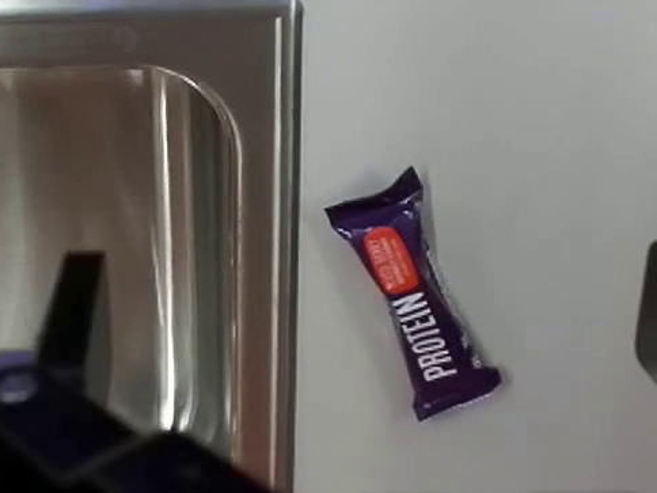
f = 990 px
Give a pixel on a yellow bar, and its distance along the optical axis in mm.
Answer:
not in view
Do you have the sink in sight?
Answer:
yes
Locate the wrapped bar and estimate the distance from the camera (mm).
Answer:
(414, 295), 525 mm
Compute the depth of the spot at (615, 44) in camera coordinates. Measure in mm. Leave out the unit.
Answer:
513
